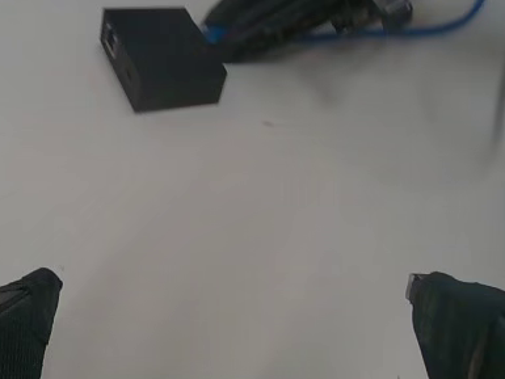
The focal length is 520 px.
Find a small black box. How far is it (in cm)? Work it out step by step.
Position in the image: (161, 59)
Edge pixels: (110, 62), (213, 50)
Apparent size = sqrt((213 - 110)**2 + (62 - 50)**2) = 104 px
Physical size ~ 4.9 cm
Distance from the camera = focal length * physical size / apparent size = 520 * 4.9 / 104 = 24.5 cm
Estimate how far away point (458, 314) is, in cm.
8.2
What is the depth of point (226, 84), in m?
0.259
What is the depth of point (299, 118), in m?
0.254
